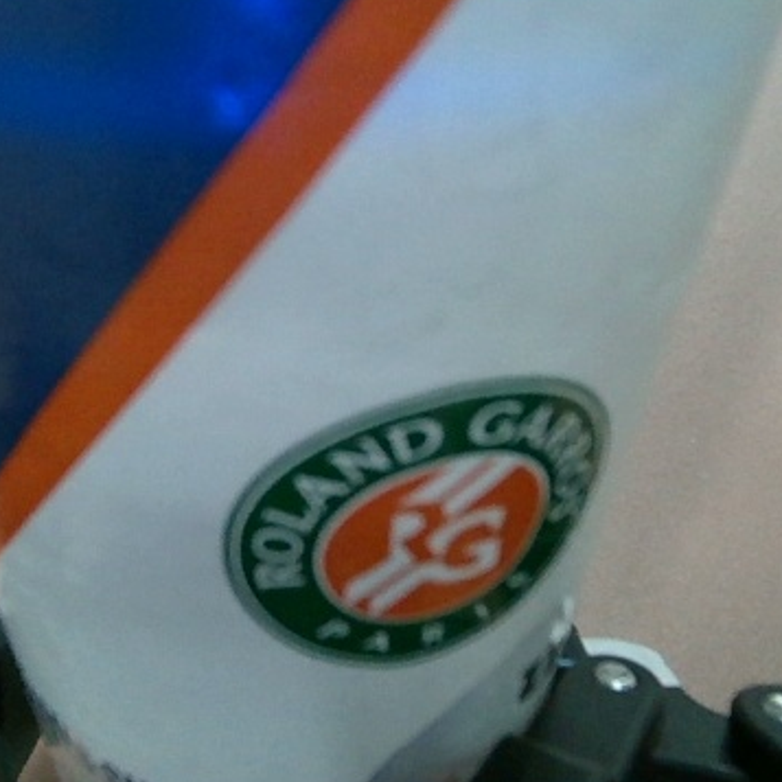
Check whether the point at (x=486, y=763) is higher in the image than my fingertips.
No.
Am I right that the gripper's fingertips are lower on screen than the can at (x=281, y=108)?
Yes.
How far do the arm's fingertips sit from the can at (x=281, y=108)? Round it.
About 5 in straight-line.
